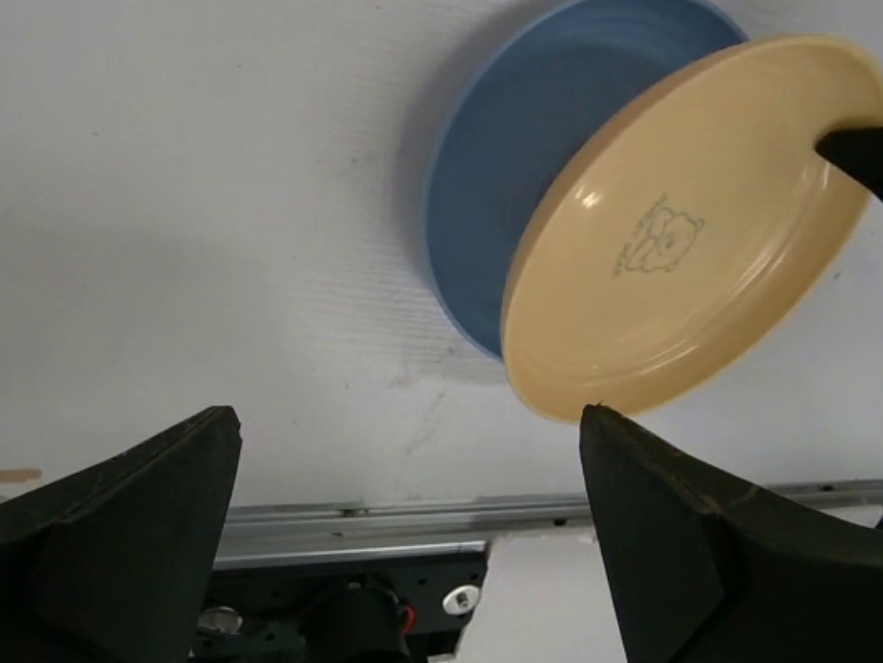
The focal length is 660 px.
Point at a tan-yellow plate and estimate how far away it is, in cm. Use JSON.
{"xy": [698, 214], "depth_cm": 29.9}
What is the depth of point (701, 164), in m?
0.278
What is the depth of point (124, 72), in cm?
26.3
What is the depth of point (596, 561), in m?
0.512
